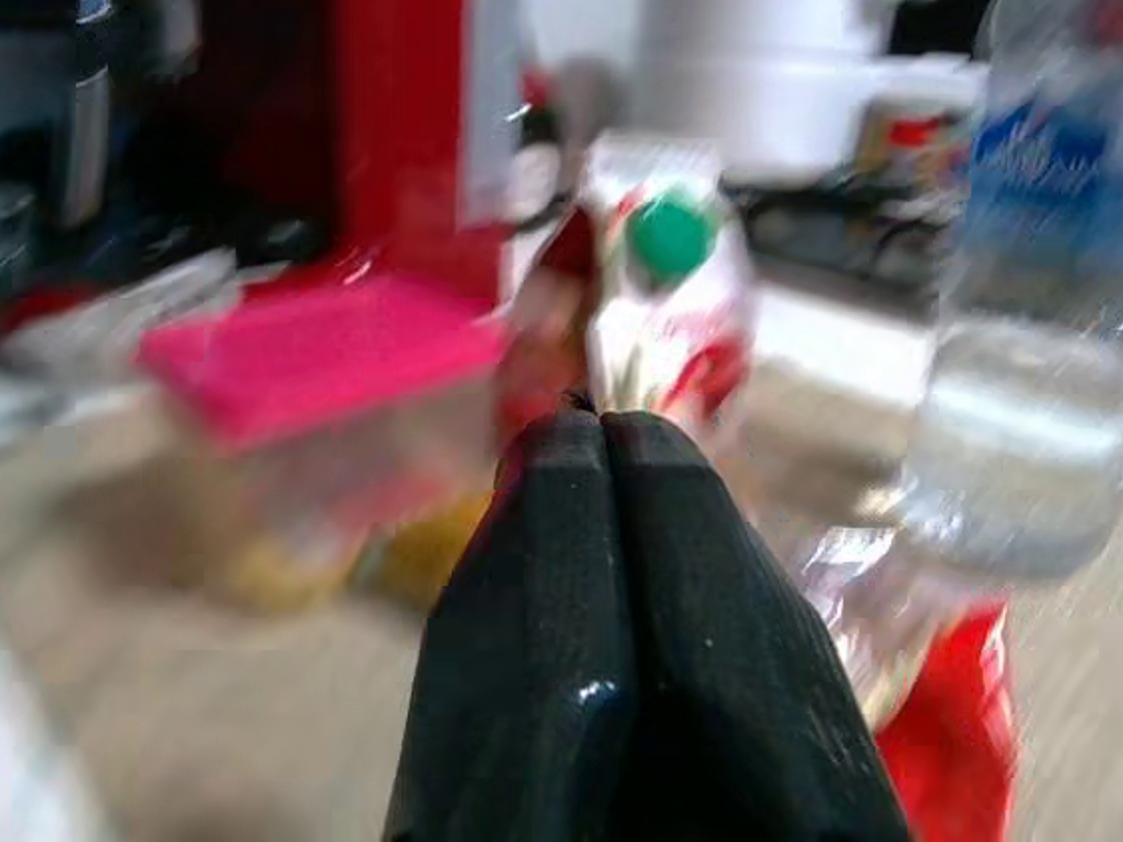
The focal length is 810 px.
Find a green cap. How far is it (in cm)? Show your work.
Pixel: (668, 231)
Endpoints: (645, 205), (695, 270)
Apparent size = √((695 − 645)² + (270 − 205)²) = 82 px
Real size ≈ 2.6 cm
Distance from the camera = focal length × real size / apparent size = 810 × 2.6 / 82 = 25.7 cm
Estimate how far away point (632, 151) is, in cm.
25.3
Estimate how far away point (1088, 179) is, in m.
0.19
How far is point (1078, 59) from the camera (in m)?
0.19
